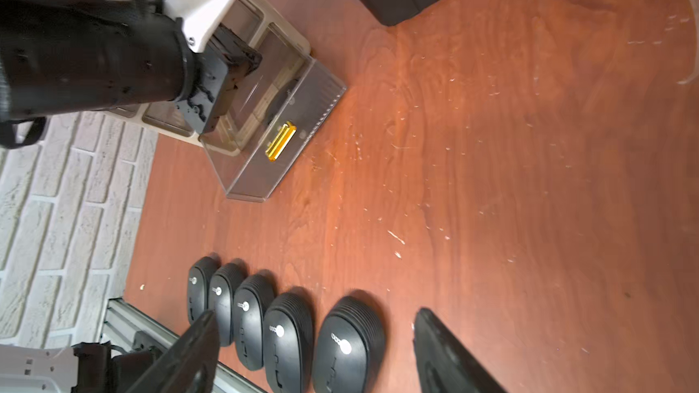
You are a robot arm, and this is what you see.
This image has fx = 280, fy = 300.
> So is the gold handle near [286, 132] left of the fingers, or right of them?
left
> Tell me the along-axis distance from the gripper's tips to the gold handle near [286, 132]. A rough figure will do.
approx. 25 cm
